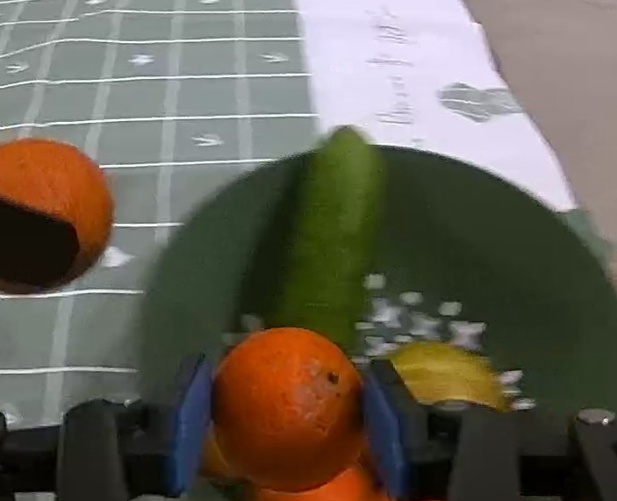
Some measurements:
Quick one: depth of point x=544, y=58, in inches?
That's 20.1 inches.
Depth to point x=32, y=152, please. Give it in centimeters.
Looks like 15.9 centimeters.
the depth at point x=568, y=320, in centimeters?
About 27.8 centimeters from the camera.
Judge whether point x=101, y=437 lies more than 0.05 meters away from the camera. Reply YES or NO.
YES
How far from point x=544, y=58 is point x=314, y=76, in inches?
Looks like 7.9 inches.
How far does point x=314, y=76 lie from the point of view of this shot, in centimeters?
It's roughly 47.0 centimeters from the lens.
